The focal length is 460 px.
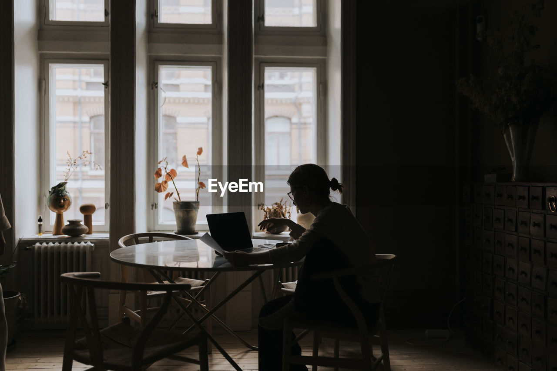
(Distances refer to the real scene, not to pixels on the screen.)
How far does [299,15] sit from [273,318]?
10.1ft

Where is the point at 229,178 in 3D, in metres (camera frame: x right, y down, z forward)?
(-0.41, -0.06, 3.84)

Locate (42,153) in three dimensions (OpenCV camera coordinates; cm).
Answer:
(-215, -29, 415)

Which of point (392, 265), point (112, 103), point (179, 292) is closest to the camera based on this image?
point (392, 265)

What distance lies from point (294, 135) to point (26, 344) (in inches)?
110

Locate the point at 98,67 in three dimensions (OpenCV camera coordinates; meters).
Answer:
(-1.65, -1.09, 4.19)

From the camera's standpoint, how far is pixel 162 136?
14.0 feet

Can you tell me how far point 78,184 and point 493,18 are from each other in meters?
3.86

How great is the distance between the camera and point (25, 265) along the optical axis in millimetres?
3766

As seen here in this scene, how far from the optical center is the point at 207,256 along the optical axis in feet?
8.20

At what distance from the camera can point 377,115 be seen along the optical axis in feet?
12.8

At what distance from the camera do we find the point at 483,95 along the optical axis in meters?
3.12

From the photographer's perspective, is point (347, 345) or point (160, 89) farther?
point (160, 89)

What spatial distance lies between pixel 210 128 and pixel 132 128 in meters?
0.76

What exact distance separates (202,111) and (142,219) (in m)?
1.13

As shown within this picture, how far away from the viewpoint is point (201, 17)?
4.25 metres

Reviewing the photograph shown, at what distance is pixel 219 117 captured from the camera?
13.9 ft

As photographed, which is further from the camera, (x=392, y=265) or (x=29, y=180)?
(x=29, y=180)

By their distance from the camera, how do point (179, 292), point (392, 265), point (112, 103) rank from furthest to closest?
point (112, 103)
point (179, 292)
point (392, 265)

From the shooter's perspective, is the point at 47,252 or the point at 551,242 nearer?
the point at 551,242

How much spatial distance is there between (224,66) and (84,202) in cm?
179

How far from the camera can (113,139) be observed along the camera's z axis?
12.3ft

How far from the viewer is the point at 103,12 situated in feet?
13.7
